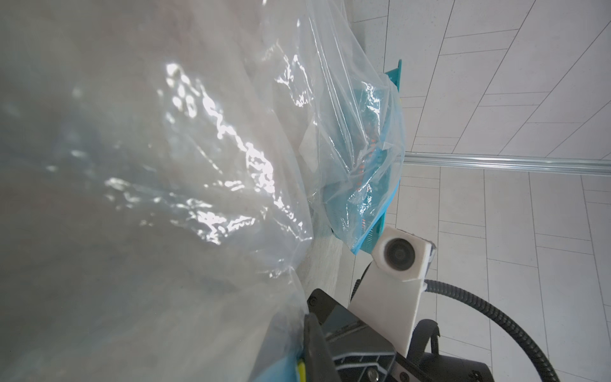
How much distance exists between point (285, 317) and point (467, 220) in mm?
807

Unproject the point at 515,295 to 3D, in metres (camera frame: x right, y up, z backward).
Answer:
(0.591, -0.253, -0.582)

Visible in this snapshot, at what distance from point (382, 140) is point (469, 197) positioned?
661 mm

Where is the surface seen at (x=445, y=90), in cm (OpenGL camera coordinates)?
(38.3, 26.0, -55.7)

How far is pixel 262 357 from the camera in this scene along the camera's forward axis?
6.7 centimetres

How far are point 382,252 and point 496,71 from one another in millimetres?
584

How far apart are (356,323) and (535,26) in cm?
61.0

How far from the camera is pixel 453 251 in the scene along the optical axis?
0.667 m

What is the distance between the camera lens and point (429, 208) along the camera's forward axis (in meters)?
0.737

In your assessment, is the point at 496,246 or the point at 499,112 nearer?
the point at 499,112

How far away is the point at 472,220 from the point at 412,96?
41.7cm

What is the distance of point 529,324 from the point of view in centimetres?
55.1

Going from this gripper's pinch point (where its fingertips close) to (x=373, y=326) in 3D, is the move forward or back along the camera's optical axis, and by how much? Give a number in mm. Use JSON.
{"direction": "forward", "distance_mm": 55}

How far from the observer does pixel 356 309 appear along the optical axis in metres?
0.157

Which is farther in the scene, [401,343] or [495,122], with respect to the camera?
[495,122]

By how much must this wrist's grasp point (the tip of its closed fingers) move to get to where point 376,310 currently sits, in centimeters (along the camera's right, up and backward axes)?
(5.5, -2.6, -5.8)

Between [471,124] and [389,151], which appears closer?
[389,151]

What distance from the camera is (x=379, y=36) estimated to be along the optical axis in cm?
49.0

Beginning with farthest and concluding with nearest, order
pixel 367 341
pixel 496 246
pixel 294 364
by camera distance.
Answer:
1. pixel 496 246
2. pixel 367 341
3. pixel 294 364

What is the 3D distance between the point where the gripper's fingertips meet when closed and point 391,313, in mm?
88

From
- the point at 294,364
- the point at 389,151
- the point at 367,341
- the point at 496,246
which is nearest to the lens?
the point at 294,364

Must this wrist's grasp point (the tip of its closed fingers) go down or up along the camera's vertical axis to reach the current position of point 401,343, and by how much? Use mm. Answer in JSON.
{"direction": "down", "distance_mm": 43}

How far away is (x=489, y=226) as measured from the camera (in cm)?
66.2

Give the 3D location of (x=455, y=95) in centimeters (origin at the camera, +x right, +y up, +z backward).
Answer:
(41.0, 25.0, -56.1)

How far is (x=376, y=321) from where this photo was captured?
15.0cm

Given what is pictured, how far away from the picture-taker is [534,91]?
1.630ft

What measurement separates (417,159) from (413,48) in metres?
0.390
